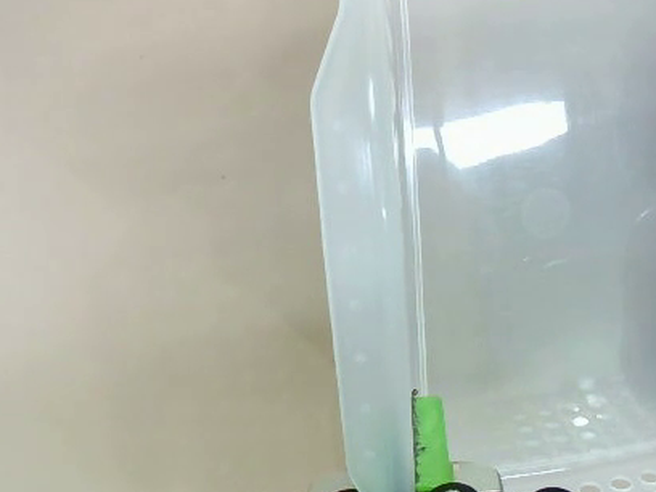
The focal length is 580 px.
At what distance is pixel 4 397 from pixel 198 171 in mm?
153

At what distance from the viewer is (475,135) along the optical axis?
16.8 centimetres

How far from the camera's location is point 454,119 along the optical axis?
16.7 centimetres

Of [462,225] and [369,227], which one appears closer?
[369,227]

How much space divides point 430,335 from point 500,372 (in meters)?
0.029

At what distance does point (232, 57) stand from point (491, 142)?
0.089m

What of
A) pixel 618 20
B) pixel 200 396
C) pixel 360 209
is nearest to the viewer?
pixel 360 209

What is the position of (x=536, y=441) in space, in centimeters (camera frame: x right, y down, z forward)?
(7.4, 7.0, 19.2)

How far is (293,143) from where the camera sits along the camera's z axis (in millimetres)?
187

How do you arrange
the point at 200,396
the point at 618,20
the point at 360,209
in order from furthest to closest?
the point at 200,396, the point at 618,20, the point at 360,209

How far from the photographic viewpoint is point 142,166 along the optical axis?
0.201 meters

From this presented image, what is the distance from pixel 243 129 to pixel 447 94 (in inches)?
2.71

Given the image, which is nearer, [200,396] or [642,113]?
[642,113]

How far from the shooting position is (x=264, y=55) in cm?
18.5

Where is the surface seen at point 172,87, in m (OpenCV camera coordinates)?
(-0.054, -0.054, 0.192)

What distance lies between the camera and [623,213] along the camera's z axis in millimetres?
170

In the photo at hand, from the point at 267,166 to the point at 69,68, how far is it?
86mm

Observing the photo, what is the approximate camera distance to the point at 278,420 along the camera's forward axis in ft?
0.713

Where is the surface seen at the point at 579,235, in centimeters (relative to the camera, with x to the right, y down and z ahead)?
(7.9, -0.3, 17.3)

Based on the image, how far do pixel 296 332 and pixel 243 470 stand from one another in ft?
0.228

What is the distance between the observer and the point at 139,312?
0.216 metres

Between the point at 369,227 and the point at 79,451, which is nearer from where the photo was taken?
the point at 369,227

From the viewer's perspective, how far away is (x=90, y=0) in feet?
0.617
